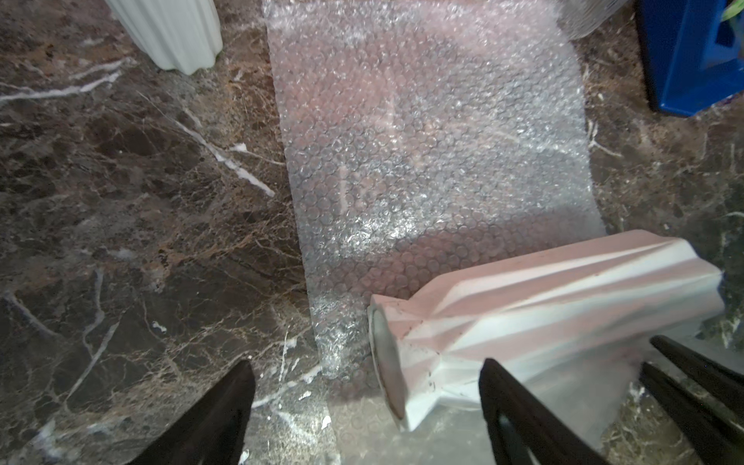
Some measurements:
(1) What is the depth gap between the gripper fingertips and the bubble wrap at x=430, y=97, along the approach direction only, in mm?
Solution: 203 millimeters
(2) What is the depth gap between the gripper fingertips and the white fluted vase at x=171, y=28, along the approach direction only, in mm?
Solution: 131 millimeters
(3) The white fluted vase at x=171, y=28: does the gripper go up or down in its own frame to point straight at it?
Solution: Up
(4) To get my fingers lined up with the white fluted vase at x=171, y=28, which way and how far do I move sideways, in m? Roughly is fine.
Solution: 0.12 meters to the left
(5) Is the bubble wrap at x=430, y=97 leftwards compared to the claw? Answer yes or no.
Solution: No
